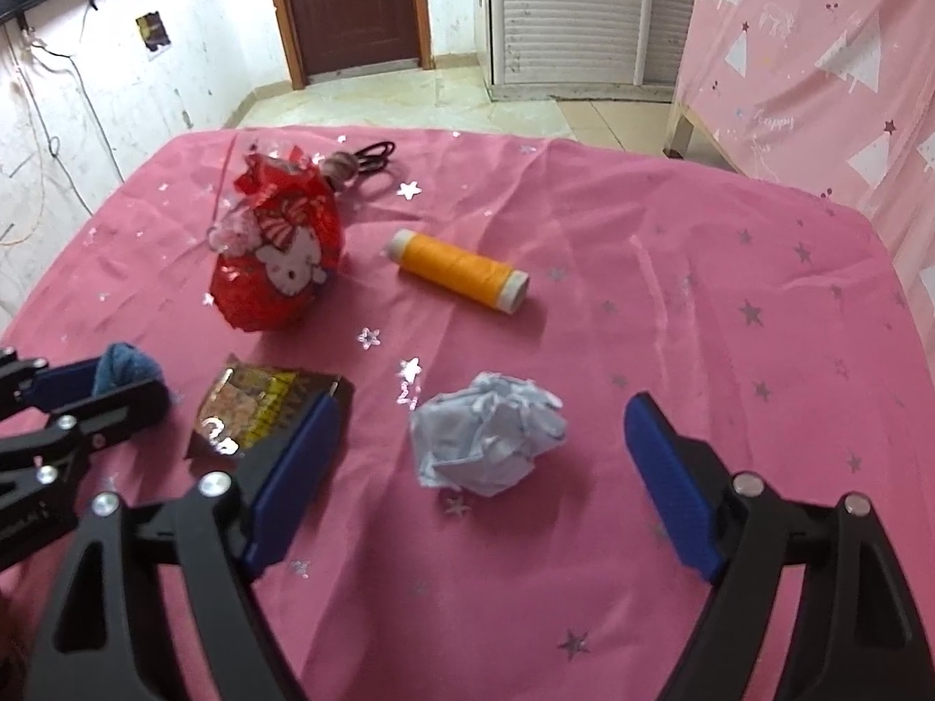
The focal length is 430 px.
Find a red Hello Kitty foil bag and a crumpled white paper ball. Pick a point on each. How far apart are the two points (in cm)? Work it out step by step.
Red Hello Kitty foil bag: at (277, 252), depth ≈ 14.4 cm
Crumpled white paper ball: at (486, 441), depth ≈ 10.7 cm
Gap in the image plane ≈ 9.3 cm
Depth gap = 14.4 - 10.7 = 3.7 cm
Distance = √(gap in the image plane² + depth gap²) = √(9.3² + 3.7²) = 10.0 cm
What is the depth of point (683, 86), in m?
1.36
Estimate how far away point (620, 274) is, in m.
0.17
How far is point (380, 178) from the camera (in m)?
0.23
